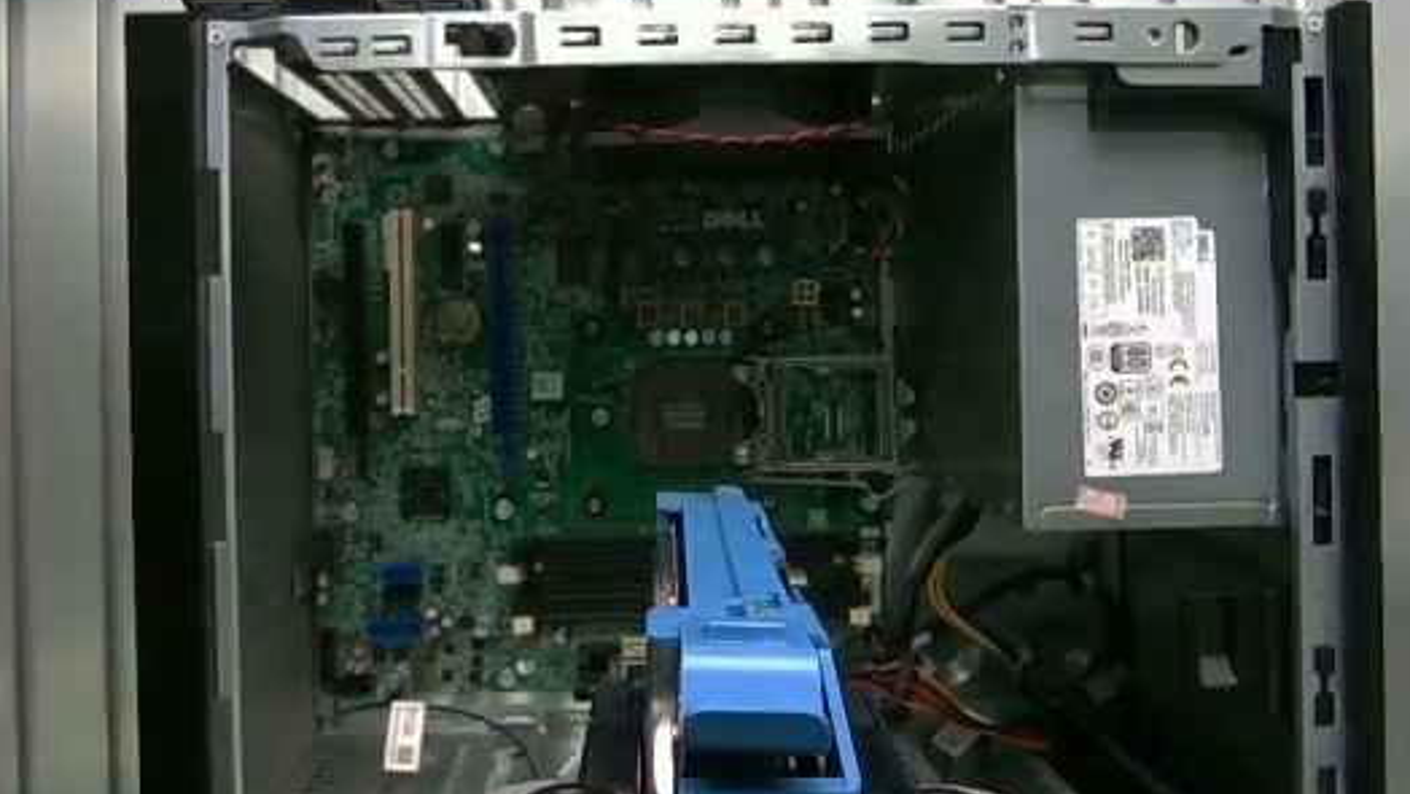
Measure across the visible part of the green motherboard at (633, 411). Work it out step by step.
True size: about 24.5 cm
Edge pixels: (316, 411), (902, 411)
Size in the image = 902 - 316 = 586 px
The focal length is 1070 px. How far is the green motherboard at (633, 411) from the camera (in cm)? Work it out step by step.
Depth = focal length * true size / size in the image = 1070 * 24.5 / 586 = 44.7 cm
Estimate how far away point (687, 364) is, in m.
0.456
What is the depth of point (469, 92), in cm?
41.0
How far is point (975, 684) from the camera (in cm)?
45.8
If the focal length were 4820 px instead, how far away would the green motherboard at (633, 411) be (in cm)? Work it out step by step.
Depth = focal length * true size / size in the image = 4820 * 24.5 / 586 = 201.5 cm
